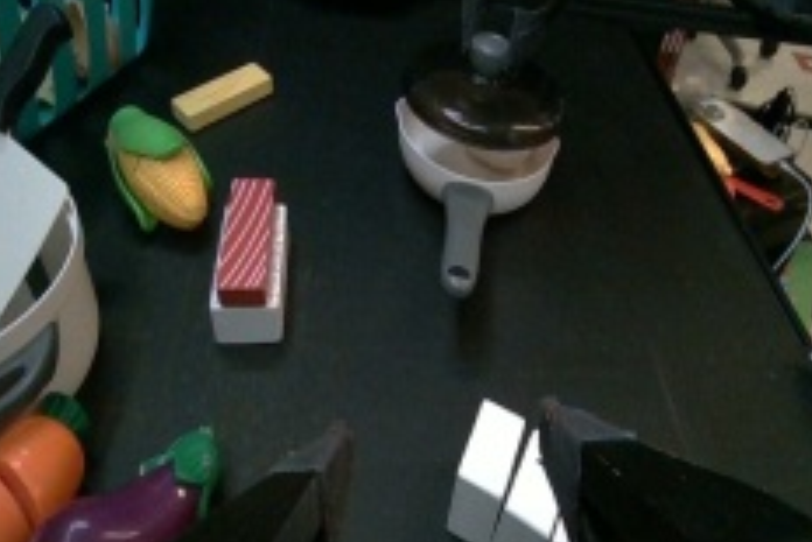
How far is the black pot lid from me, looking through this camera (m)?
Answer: 0.355 meters.
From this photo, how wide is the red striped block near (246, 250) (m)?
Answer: 0.027 meters.
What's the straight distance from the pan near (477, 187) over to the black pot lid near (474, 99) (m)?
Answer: 0.047 meters.
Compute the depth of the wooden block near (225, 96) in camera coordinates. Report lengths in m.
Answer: 0.421 meters.
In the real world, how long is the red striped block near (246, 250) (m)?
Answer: 0.074 meters.
